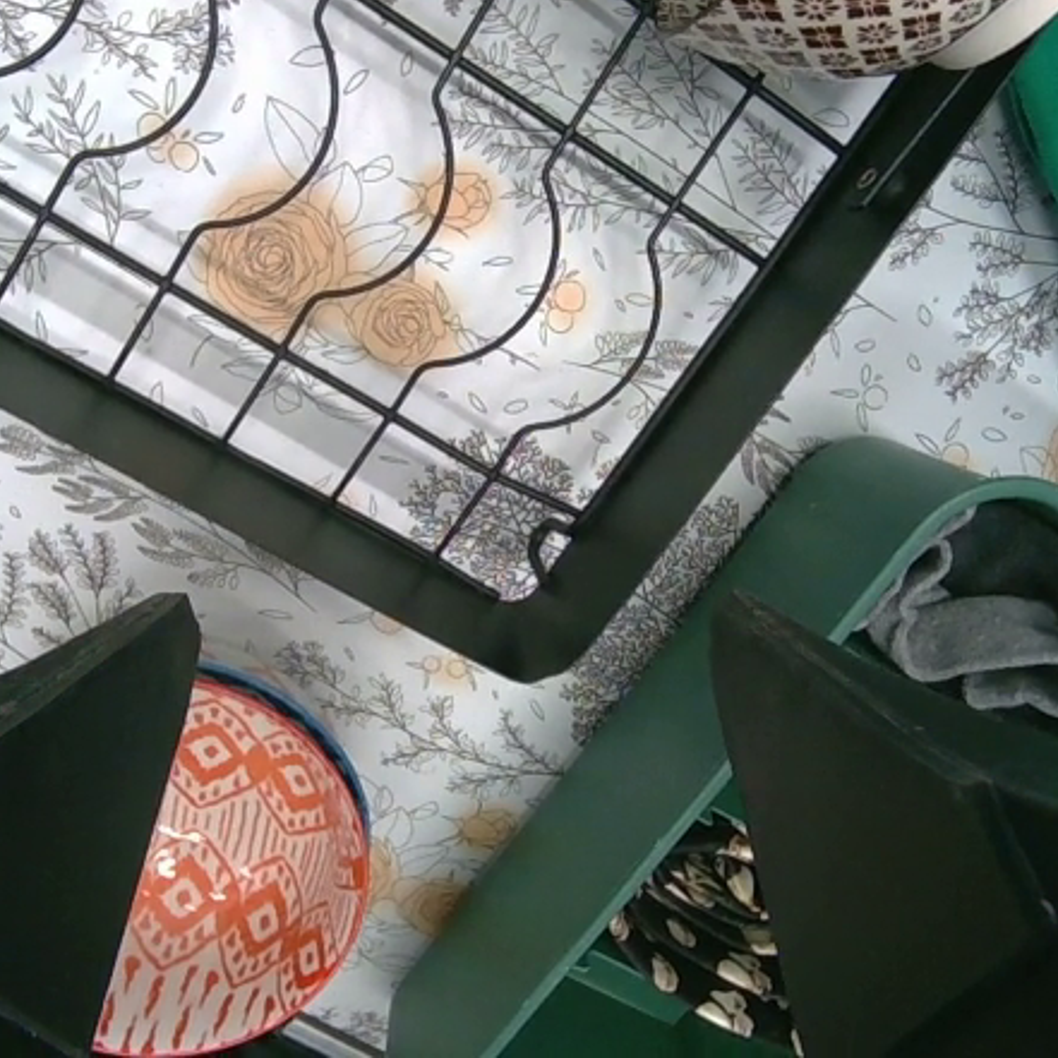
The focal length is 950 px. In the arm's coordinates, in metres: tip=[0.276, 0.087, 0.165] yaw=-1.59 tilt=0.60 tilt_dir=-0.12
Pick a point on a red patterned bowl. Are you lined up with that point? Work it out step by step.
Red patterned bowl: pixel (253, 888)
Where the gripper would land if lowered vertically: (422, 418)
Gap right in the image ≈ -0.057 m
Gap up in the image ≈ -0.145 m
Image right, in the arm's axes = (cos(yaw), sin(yaw)) = (cos(-1.59), sin(-1.59)) = (-0.019, -1.000)
Image up, in the arm's axes = (-sin(yaw), cos(yaw)) = (1.000, -0.019)
Move = gap right * image right + gap up * image up = -0.057 * (-0.019, -1.000) + (-0.145) * (1.000, -0.019) = (-0.144, 0.060) m
Goal = tip + move = (0.276, 0.087) + (-0.144, 0.060) = (0.132, 0.147) m
Length of the move = sqrt((-0.144)^2 + 0.060^2) = 0.156 m
Lined up (within 0.02 m)? 0.156 >= 0.02, so no
